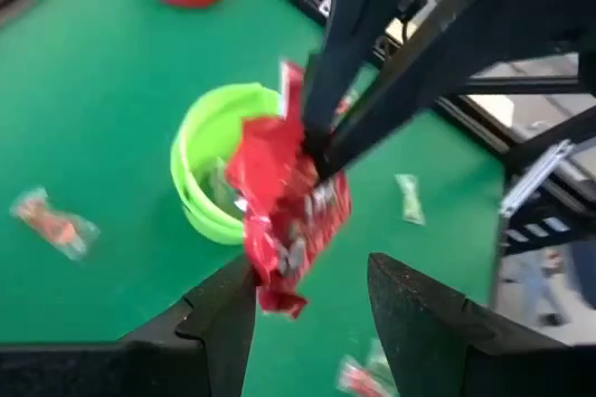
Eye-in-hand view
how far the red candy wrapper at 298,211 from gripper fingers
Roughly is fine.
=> I'd put it at 2 centimetres.
